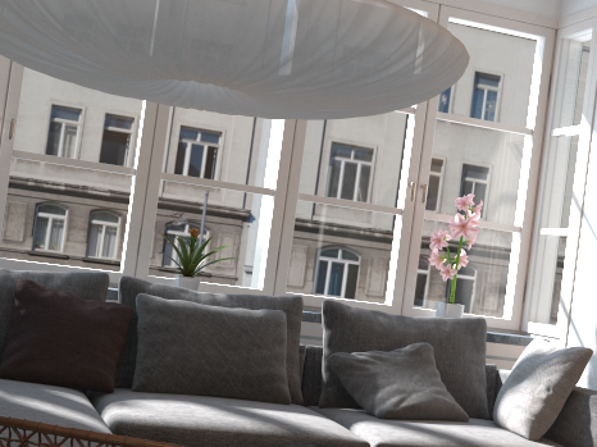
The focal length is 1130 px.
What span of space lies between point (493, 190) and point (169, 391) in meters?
51.3

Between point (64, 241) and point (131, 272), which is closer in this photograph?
point (131, 272)

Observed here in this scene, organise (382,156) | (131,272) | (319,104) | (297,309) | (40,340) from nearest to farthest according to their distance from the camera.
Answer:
(319,104)
(40,340)
(297,309)
(131,272)
(382,156)

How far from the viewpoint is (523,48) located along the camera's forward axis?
2179 inches

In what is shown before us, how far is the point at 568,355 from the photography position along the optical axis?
4.66 meters

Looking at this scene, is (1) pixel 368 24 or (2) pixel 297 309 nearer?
(1) pixel 368 24

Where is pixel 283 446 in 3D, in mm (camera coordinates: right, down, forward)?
(-43, 664, 3374)

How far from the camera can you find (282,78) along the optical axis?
111 inches

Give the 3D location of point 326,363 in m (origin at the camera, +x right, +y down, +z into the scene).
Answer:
(0.12, 0.62, 5.02)

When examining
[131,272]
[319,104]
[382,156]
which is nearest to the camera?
[319,104]

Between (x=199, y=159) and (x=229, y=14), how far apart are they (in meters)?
57.1

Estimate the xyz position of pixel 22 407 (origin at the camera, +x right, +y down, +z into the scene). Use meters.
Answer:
(-0.89, 0.60, 3.73)

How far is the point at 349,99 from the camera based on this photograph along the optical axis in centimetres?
301

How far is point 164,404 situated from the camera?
14.0ft

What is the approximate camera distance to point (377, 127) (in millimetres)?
56068

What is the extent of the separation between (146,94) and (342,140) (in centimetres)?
5315

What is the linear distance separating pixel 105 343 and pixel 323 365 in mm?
999

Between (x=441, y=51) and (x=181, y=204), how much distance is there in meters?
56.7

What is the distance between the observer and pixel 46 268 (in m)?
5.35

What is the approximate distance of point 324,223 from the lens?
2203 inches

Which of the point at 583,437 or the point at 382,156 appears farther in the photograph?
the point at 382,156

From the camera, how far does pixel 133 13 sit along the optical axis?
2.56m

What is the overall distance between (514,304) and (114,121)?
55.2m
